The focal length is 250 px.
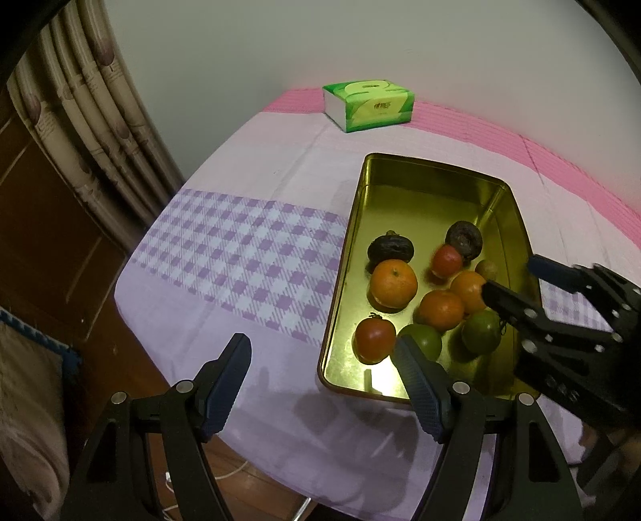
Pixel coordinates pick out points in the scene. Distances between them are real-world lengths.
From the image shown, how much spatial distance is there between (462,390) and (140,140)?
115.0 centimetres

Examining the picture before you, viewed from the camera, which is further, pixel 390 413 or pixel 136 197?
pixel 136 197

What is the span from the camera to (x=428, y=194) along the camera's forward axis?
27.0cm

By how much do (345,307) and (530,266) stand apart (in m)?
0.170

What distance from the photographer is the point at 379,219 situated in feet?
0.838

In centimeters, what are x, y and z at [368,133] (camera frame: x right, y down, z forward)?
(7.6, -22.3, 35.1)

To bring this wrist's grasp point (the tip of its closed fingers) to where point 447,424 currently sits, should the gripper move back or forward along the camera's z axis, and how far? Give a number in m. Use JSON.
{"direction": "back", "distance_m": 0.072}

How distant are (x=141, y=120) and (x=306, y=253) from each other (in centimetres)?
99.3

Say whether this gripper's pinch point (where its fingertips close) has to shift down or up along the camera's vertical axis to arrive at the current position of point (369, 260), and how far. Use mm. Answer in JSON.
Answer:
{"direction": "up", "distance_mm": 45}

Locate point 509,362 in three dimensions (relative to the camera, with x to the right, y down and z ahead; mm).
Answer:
(174, 85, 167)

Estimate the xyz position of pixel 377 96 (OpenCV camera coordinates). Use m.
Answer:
(0.088, -0.276, 0.311)

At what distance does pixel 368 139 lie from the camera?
341 mm

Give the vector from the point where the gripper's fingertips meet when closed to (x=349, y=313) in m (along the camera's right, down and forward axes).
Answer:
(0.024, 0.001, 0.078)

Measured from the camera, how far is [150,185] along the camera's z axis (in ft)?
2.697

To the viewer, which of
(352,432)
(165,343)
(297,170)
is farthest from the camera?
(297,170)

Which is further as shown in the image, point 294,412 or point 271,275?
point 271,275

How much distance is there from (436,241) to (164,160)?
1113 millimetres

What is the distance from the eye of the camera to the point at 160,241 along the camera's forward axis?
277 millimetres

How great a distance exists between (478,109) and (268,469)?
0.674 metres

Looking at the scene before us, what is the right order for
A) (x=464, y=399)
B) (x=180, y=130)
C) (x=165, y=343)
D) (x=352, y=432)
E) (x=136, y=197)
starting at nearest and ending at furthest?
(x=464, y=399)
(x=352, y=432)
(x=165, y=343)
(x=180, y=130)
(x=136, y=197)

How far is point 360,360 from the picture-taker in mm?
187

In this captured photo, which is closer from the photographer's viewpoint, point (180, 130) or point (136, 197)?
point (180, 130)

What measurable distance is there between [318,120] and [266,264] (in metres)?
0.303

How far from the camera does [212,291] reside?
0.232m

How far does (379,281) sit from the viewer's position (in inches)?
7.57

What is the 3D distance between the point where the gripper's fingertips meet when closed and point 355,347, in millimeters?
61

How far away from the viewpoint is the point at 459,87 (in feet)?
1.141
